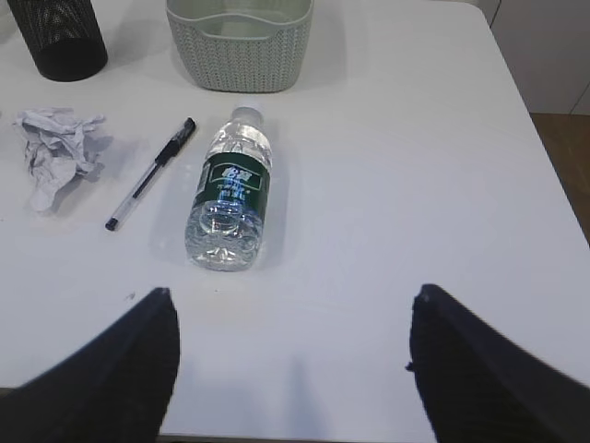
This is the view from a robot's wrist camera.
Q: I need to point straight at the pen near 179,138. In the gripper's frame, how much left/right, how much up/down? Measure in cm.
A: 10.8cm left; 5.6cm down
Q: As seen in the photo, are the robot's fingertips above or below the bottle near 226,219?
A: below
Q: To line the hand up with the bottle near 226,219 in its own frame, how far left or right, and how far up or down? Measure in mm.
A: 46mm left; 78mm down
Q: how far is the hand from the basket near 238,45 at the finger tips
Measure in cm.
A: around 38.9cm
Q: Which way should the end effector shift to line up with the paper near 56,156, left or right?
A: left
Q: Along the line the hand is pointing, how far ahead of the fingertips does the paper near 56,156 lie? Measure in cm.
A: around 29.6cm
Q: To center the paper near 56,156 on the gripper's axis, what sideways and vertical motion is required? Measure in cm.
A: 20.6cm left; 5.7cm down
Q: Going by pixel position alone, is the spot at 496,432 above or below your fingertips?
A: below
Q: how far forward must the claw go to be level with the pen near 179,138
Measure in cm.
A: around 35.0cm
